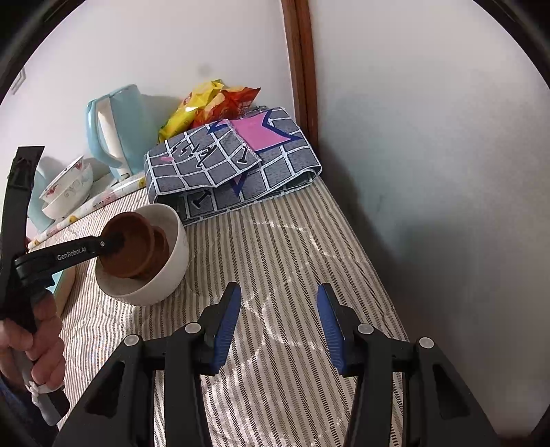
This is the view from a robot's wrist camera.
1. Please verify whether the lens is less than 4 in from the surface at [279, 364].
no
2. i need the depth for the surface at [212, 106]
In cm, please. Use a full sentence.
The distance between the lens and the surface at [212, 106] is 30.1 cm.
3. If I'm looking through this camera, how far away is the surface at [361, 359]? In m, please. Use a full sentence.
Along the camera's viewing axis, the surface at [361, 359] is 0.063 m out.
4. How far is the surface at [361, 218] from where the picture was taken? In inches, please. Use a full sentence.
From the viewpoint of this photo, the surface at [361, 218] is 17.9 in away.
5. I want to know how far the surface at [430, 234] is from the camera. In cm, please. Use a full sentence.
The camera is separated from the surface at [430, 234] by 24.5 cm.
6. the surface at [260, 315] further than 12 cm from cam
yes
